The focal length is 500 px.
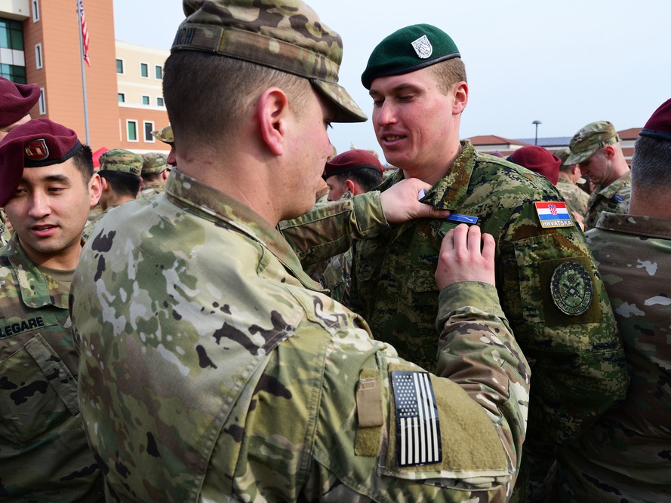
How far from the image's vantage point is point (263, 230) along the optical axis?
1.50 meters

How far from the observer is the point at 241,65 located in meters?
1.44

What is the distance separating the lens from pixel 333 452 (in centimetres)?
122

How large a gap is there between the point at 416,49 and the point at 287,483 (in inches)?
80.1

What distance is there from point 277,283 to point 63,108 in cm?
3770

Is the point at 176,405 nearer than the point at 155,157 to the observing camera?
Yes

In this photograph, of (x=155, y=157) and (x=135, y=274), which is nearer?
(x=135, y=274)

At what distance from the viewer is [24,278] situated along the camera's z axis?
98.0 inches

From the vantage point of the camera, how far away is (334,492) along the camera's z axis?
124 centimetres

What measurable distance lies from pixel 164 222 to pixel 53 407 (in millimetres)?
1532

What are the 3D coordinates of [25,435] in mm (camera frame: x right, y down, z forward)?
(-1441, 856, 2350)

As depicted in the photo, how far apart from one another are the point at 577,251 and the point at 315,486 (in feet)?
5.01

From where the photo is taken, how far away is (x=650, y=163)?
7.11 feet

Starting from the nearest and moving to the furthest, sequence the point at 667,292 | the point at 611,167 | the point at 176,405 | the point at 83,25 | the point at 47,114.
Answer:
the point at 176,405 < the point at 667,292 < the point at 611,167 < the point at 83,25 < the point at 47,114

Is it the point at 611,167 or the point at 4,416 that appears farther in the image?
the point at 611,167

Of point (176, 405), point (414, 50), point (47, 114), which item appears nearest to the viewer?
point (176, 405)

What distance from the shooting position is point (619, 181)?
6506 mm

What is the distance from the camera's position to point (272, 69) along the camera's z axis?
4.79ft

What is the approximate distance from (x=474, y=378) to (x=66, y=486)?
2063mm

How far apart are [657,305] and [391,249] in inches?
47.2

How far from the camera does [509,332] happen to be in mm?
1705

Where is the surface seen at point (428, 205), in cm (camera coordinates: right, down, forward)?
(45, -23, 244)

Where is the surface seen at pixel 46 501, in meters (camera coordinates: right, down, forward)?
(-1.37, 1.19, 2.40)
